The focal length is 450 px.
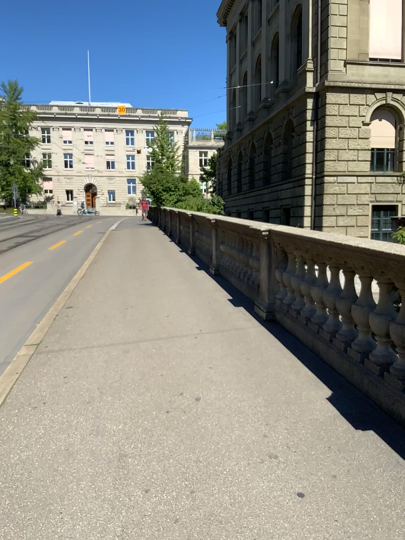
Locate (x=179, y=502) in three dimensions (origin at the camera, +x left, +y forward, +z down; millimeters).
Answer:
(113, 2137, 1100)

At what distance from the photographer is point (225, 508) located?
2.09 m

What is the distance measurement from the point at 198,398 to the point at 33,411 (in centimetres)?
113

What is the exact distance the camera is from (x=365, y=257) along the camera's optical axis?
3021 mm

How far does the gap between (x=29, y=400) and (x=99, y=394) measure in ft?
1.61

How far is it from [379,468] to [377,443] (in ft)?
0.79

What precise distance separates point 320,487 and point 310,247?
85.7 inches

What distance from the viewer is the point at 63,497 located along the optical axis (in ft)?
7.23

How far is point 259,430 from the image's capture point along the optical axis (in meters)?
2.74

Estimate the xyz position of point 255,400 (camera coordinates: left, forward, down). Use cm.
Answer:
(-36, 314, 92)

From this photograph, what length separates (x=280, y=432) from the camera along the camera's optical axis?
271 cm

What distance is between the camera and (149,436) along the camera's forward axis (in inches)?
107

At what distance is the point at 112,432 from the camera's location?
2801 millimetres

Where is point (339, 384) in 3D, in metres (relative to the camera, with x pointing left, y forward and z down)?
(-1.01, 3.36, 0.85)

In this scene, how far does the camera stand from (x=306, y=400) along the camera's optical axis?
310 cm

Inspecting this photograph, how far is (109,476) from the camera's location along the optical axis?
235 cm
